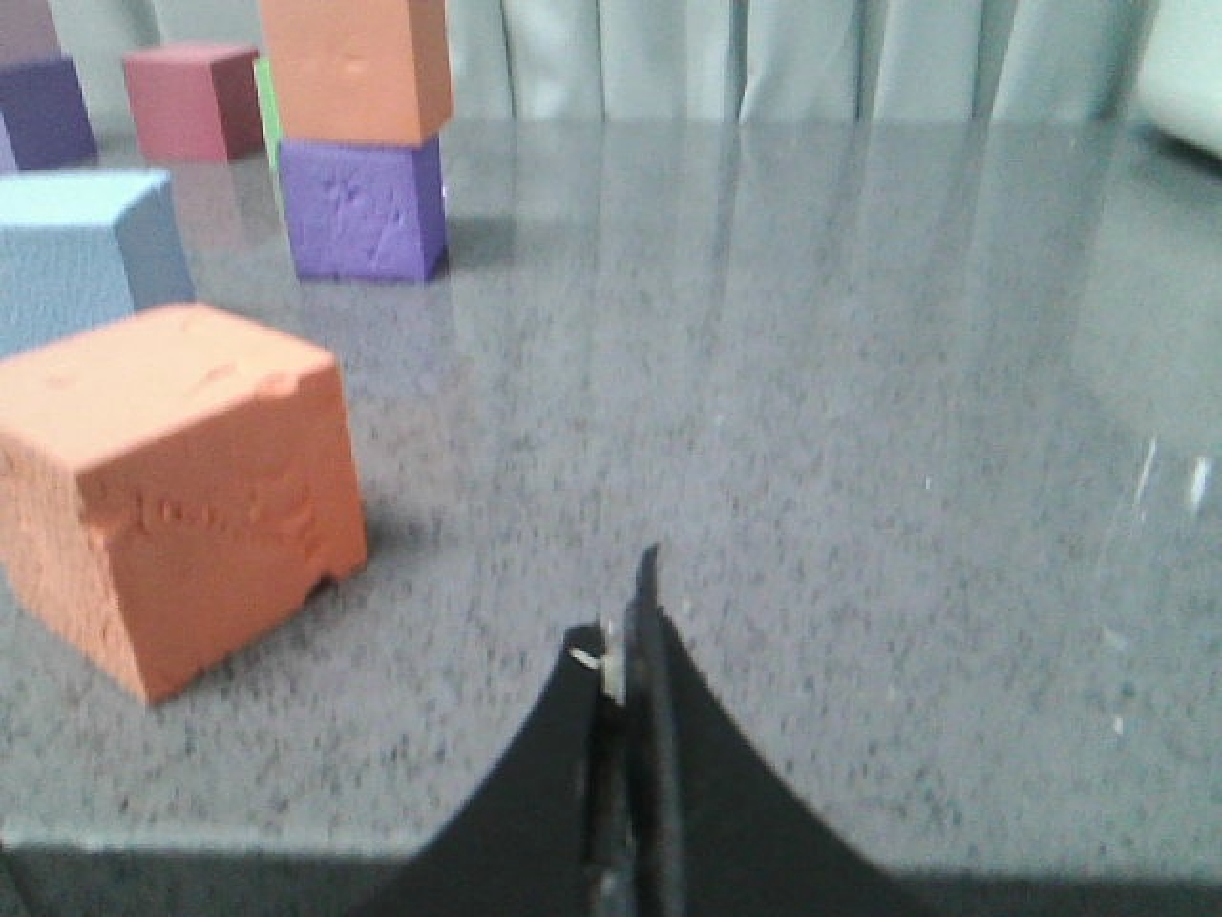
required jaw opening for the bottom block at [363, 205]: 7.0 centimeters
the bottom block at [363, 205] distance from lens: 40.7 centimeters
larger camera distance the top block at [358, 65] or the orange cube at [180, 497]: the top block
